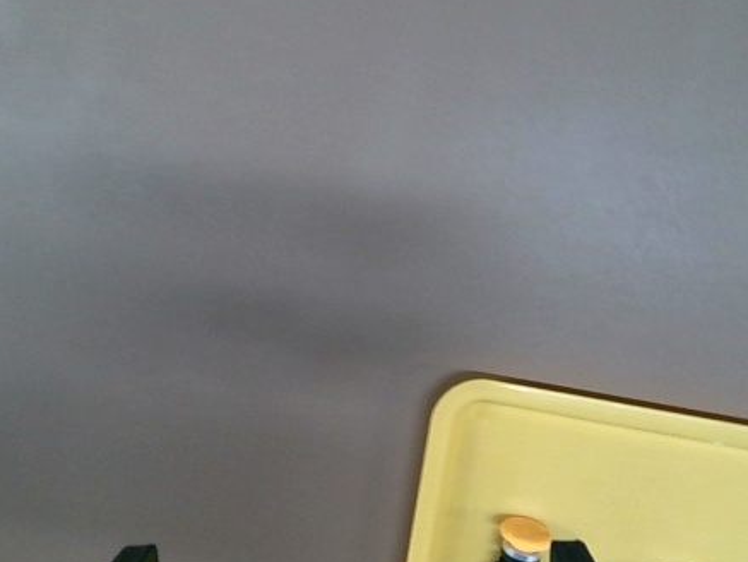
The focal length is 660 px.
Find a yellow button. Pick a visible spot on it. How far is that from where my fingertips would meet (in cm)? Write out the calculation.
Where the fingertips would meet: pixel (355, 554), depth: about 16.4 cm
Yellow button: pixel (522, 532), depth: about 47.9 cm
Ahead = object depth - fingertip depth = 47.9 - 16.4 = 31.5 cm
Right of the fingertips: about 10.0 cm
Down from the fingertips: about 9.9 cm
Total distance = sqrt(ahead^2 + right^2 + down^2) = sqrt(31.5^2 + 10.0^2 + 9.9^2) = 34.5 cm
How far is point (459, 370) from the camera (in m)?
0.487
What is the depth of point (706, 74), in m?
0.434
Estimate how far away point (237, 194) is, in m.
0.484
